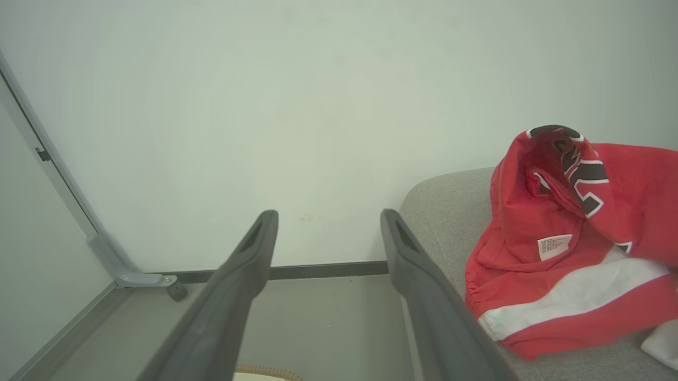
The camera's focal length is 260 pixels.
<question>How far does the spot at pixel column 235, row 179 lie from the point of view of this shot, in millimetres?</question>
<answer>I'd estimate 648 millimetres.</answer>
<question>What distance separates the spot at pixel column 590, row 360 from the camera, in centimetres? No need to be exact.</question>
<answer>Roughly 19 centimetres from the viewpoint.</answer>
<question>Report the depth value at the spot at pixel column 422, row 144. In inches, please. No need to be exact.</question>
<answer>Depth: 22 inches.</answer>
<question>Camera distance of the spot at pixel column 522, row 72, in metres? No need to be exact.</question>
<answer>0.48 metres, roughly.</answer>
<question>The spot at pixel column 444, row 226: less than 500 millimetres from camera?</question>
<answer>yes</answer>
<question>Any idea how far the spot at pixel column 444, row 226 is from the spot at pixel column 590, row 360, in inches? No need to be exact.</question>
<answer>I get 9 inches.</answer>
